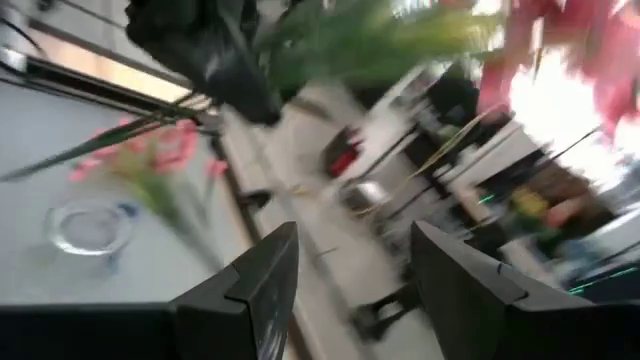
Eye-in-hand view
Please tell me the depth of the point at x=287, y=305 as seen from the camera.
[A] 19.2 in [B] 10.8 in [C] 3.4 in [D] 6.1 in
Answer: C
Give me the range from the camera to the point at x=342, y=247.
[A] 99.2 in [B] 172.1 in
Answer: A
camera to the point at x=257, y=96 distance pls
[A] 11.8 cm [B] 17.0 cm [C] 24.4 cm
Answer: B
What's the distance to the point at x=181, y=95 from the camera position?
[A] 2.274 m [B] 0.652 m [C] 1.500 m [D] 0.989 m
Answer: B
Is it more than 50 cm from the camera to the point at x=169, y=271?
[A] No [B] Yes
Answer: A
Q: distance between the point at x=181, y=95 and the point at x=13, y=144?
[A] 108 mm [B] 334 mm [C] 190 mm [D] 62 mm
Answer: B
